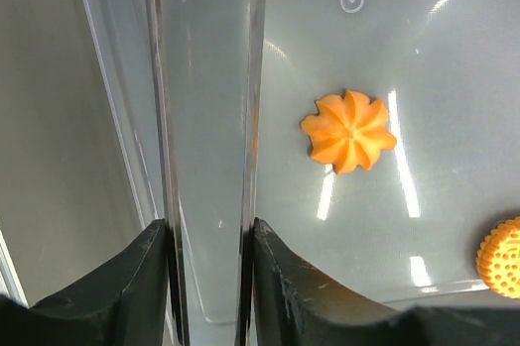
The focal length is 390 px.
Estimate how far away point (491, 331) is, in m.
0.032
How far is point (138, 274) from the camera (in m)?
0.093
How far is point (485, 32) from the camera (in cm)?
18.4
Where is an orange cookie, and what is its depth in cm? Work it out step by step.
Location: (498, 253)
Edges: (498, 225), (498, 292)
Apparent size = 292 - 225 = 67 px
Real size ≈ 3.8 cm
Distance = focal length · real size / apparent size = 390 · 3.8 / 67 = 22.1 cm
